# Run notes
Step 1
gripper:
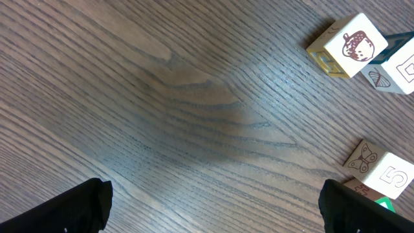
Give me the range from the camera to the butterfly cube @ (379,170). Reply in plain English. It's roughly 159 mm from the lens.
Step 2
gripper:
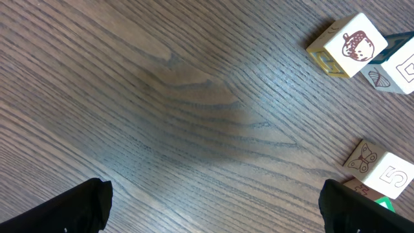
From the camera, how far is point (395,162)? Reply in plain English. Its depth is about 157 mm.
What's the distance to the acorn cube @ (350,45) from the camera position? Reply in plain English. Its depth is about 138 mm.
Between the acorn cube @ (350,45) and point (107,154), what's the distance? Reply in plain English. The distance is about 212 mm.
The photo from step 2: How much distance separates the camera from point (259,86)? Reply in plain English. It's 177 mm away.
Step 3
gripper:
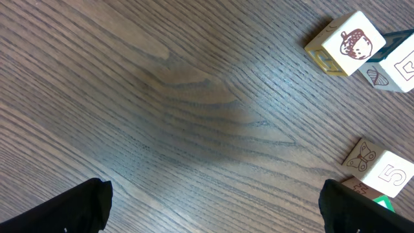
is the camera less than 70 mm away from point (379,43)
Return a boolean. false
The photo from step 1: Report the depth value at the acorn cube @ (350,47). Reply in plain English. 138 mm.
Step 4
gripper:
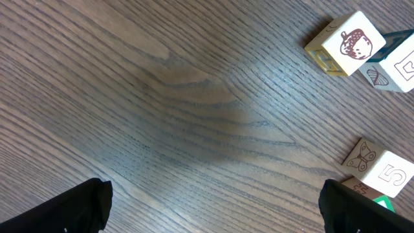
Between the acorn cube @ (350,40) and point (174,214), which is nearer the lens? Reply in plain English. The acorn cube @ (350,40) is closer to the camera.
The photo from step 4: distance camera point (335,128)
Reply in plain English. The depth is 183 mm.
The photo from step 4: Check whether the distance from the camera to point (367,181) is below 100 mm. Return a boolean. false
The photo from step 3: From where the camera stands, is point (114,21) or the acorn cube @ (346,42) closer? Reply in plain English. The nearer one is the acorn cube @ (346,42).
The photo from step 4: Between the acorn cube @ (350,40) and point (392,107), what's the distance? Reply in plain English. Best guess: 87 mm.
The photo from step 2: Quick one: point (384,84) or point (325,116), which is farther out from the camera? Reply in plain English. Point (325,116) lies farther out.
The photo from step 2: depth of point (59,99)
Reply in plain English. The depth is 183 mm.
